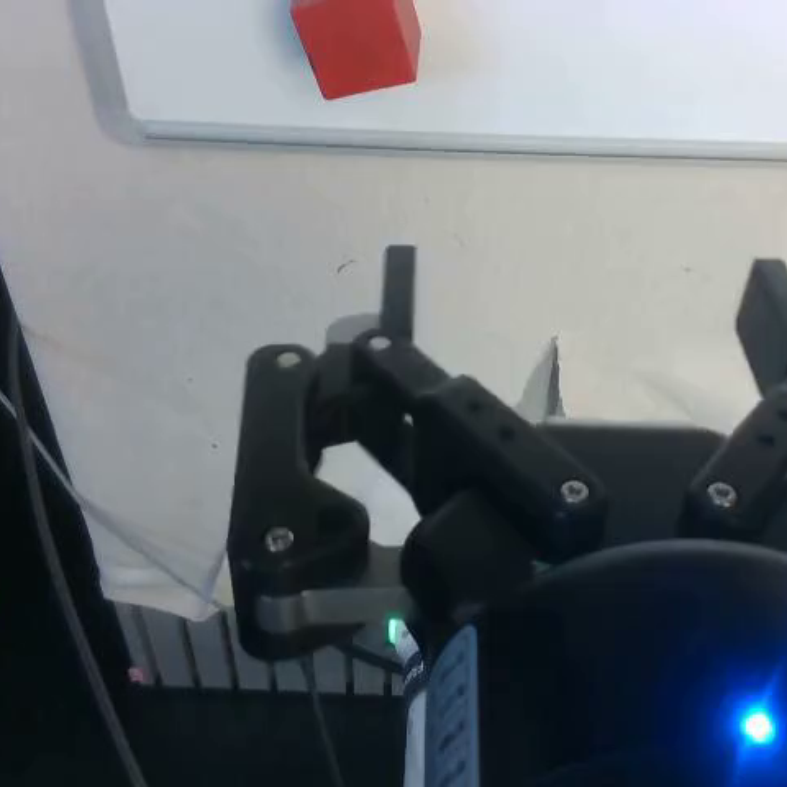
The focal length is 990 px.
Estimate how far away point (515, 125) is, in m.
0.58
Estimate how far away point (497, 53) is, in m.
0.55
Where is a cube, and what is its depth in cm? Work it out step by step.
Location: (356, 43)
Opposite edges: (304, 50), (418, 50)
Size in the image = 418 − 304 = 114 px
Physical size ≈ 5.7 cm
Distance = focal length × physical size ÷ size in the image = 990 × 5.7 ÷ 114 = 49.5 cm
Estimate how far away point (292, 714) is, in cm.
108.9
